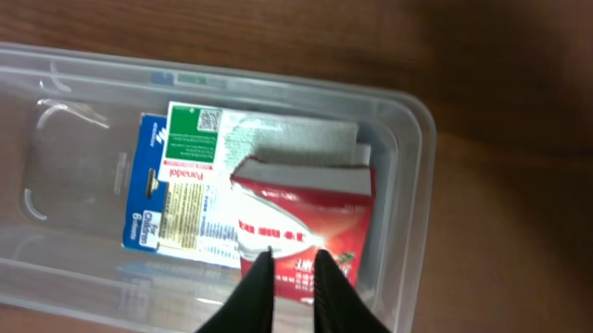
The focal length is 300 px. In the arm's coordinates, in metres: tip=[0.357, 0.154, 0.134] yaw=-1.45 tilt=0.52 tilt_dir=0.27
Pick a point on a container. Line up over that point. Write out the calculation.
Container: at (77, 96)
Where the gripper would land: (303, 244)
Offset right in the image ≈ -0.203 m
Offset up in the image ≈ 0.107 m
Image right, in the arm's axes = (cos(yaw), sin(yaw)) = (cos(-1.45), sin(-1.45)) = (0.121, -0.993)
Image up, in the arm's axes = (-sin(yaw), cos(yaw)) = (0.993, 0.121)
Move = offset right * image right + offset up * image up = -0.203 * (0.121, -0.993) + 0.107 * (0.993, 0.121) = (0.082, 0.215) m
Target = tip + move = (0.357, 0.154) + (0.082, 0.215) = (0.439, 0.369) m
Distance to move = sqrt(0.082^2 + 0.215^2) = 0.230 m
Lined up to begin with (within 0.02 m)? 0.230 >= 0.02, so no
